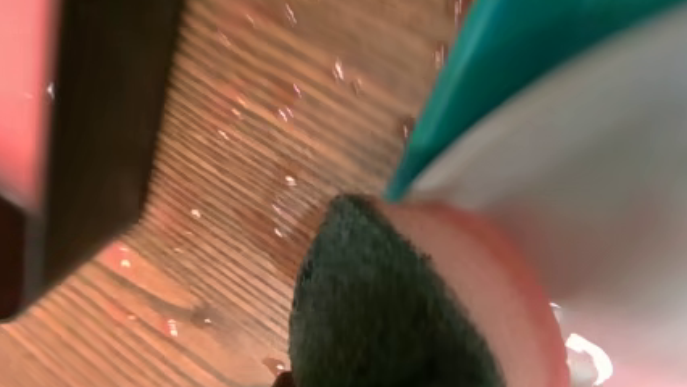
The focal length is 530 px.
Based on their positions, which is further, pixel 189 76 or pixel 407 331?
pixel 189 76

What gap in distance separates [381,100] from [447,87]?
0.062 feet

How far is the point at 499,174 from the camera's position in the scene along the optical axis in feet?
0.30

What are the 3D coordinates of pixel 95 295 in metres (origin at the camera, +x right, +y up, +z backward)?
(-0.085, -0.035, -0.175)

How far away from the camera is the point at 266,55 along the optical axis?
122 mm

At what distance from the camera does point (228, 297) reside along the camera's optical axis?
0.491 feet

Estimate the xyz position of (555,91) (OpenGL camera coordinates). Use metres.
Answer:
(0.034, 0.017, -0.087)

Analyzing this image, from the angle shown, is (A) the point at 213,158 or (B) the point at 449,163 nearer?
(B) the point at 449,163

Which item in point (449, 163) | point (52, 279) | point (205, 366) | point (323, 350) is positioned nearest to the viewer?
point (323, 350)

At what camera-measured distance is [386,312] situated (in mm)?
75

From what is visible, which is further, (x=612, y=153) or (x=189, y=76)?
(x=189, y=76)

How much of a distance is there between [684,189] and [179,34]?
112 millimetres

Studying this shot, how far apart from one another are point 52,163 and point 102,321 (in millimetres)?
94

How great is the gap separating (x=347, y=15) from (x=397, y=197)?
41 millimetres

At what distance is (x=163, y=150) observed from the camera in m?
0.14

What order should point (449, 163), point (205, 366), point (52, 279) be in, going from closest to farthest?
1. point (449, 163)
2. point (52, 279)
3. point (205, 366)

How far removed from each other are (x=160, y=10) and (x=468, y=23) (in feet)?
0.22

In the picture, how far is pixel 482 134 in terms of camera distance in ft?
0.30

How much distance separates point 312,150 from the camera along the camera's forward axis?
12.5 cm

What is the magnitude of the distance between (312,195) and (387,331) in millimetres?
58

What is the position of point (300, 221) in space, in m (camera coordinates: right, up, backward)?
(-0.011, -0.007, -0.131)

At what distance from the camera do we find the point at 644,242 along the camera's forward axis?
9.0cm

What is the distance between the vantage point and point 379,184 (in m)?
0.12
